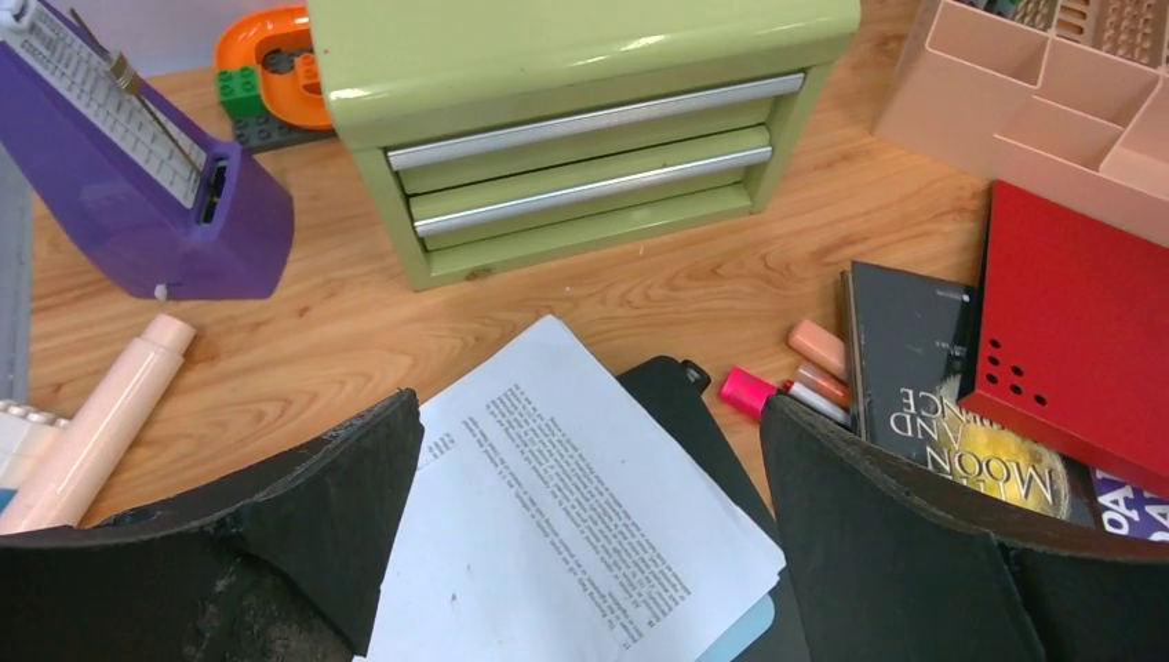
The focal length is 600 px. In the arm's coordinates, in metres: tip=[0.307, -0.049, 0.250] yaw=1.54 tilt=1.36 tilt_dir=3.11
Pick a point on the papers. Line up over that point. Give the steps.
Papers: at (565, 512)
Spot straight below the gripper: (584, 539)
Gap right in the picture ≈ -0.010 m
Gap up in the picture ≈ 0.015 m
Picture right, in the arm's axes = (cos(yaw), sin(yaw)) = (cos(1.54), sin(1.54)) = (0.031, 1.000)
Picture up, in the arm's axes = (-sin(yaw), cos(yaw)) = (-1.000, 0.031)
Move = gap right · picture right + gap up · picture up = -0.010 · (0.031, 1.000) + 0.015 · (-1.000, 0.031) = (-0.015, -0.010) m
New position = tip + move = (0.307, -0.049) + (-0.015, -0.010) = (0.292, -0.059) m
Distance to move = √((-0.015)² + (-0.010)²) = 0.018 m
Already lined up (within 0.02 m)? 0.018 < 0.02, so yes
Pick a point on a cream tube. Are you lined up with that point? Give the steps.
Cream tube: at (104, 415)
Spot straight below the gripper: (584, 539)
Gap right in the picture ≈ -0.291 m
Gap up in the picture ≈ 0.066 m
Picture right, in the arm's axes = (cos(yaw), sin(yaw)) = (cos(1.54), sin(1.54)) = (0.031, 1.000)
Picture up, in the arm's axes = (-sin(yaw), cos(yaw)) = (-1.000, 0.031)
Move = gap right · picture right + gap up · picture up = -0.291 · (0.031, 1.000) + 0.066 · (-1.000, 0.031) = (-0.075, -0.289) m
New position = tip + move = (0.307, -0.049) + (-0.075, -0.289) = (0.232, -0.338) m
Distance to move = √((-0.075)² + (-0.289)²) = 0.299 m
Lined up (within 0.02 m)? 0.299 ≥ 0.02, so no
